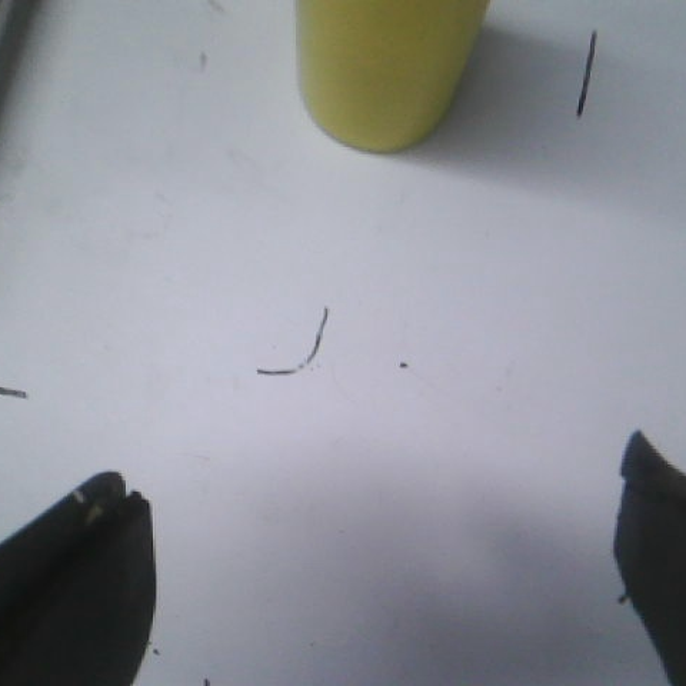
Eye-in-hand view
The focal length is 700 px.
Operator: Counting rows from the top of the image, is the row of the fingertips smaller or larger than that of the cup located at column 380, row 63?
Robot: larger
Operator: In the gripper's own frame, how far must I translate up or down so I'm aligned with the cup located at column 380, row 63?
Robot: 2.8 inches up
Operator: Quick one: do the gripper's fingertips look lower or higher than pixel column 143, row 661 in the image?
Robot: higher
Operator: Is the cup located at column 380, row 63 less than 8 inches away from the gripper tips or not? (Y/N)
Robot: Y
